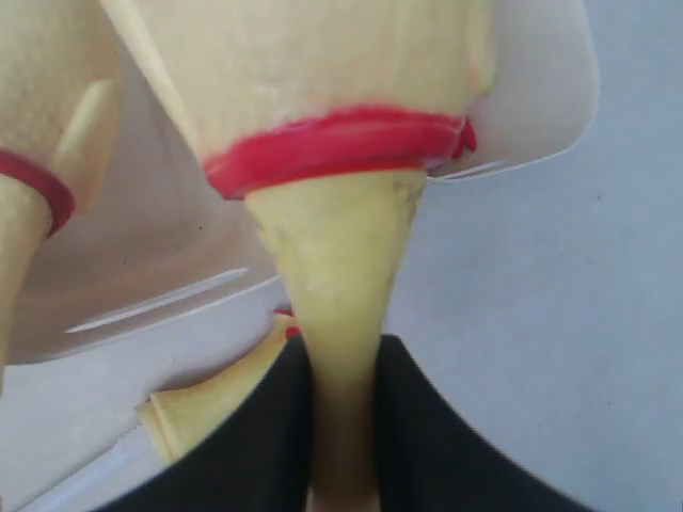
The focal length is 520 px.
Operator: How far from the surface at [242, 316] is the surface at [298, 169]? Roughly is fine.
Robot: 27 centimeters
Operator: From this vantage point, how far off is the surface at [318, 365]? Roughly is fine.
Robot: 11 centimeters
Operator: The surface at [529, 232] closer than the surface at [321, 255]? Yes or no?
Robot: No
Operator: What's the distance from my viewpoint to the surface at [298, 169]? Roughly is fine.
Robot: 10 centimeters
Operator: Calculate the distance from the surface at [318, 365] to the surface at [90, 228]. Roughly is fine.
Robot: 24 centimeters
